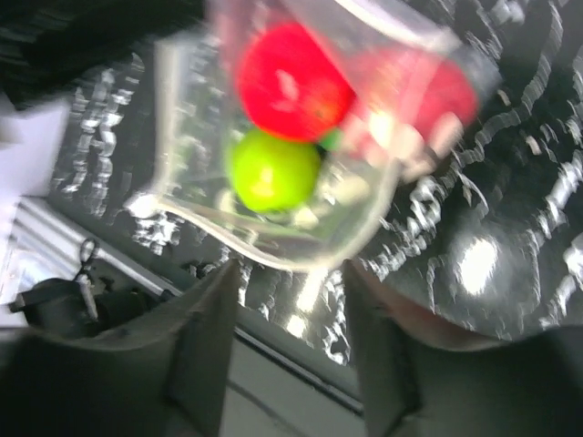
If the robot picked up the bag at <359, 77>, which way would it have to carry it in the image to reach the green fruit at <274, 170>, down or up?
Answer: down
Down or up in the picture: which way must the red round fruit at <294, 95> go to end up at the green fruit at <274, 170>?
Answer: down
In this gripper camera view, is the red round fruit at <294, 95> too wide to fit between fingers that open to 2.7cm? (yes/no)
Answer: Yes.
